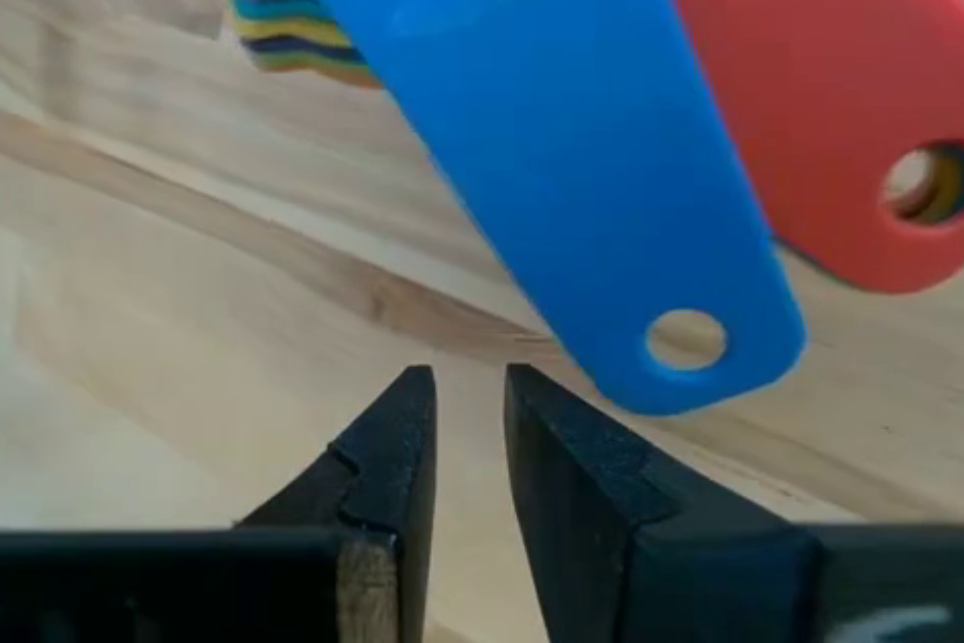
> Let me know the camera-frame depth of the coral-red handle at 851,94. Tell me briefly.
71 mm, roughly.
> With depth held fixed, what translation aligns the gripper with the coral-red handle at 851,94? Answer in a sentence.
Translate 37 mm to the right and 49 mm up.
